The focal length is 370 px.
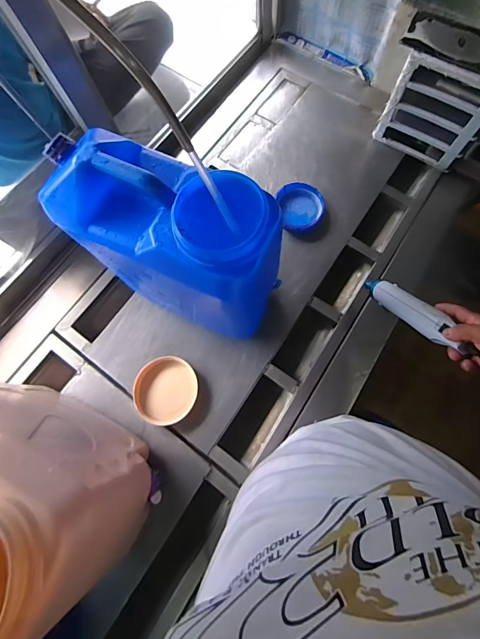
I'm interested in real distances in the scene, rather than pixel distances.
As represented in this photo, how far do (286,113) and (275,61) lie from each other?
0.238 m

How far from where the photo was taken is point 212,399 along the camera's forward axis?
2.697ft

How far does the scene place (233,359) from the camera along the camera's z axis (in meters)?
0.829

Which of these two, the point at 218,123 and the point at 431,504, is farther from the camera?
the point at 218,123

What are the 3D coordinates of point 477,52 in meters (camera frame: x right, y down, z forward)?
(0.501, -0.566, 0.655)

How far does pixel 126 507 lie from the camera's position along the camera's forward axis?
23.31 inches

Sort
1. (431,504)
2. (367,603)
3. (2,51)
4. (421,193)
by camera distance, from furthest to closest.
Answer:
(421,193) > (2,51) > (431,504) > (367,603)

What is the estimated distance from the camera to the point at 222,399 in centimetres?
82.0

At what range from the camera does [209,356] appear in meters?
0.834

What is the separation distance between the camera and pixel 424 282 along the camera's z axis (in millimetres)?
1532

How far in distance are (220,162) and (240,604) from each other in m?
0.876

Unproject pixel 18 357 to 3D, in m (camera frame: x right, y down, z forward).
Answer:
(-0.474, 0.059, 0.870)

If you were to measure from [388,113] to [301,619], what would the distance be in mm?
951

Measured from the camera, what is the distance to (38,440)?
507 millimetres

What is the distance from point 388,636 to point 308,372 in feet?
1.994

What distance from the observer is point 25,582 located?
0.387m

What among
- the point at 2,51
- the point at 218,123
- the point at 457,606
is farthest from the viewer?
the point at 218,123

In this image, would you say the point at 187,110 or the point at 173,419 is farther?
the point at 187,110

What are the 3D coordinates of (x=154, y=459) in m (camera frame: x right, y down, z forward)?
(-0.162, 0.252, 0.823)

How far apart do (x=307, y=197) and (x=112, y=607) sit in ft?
2.972

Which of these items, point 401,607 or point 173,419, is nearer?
point 401,607

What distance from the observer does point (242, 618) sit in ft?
0.963

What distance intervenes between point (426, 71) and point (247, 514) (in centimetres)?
85.8
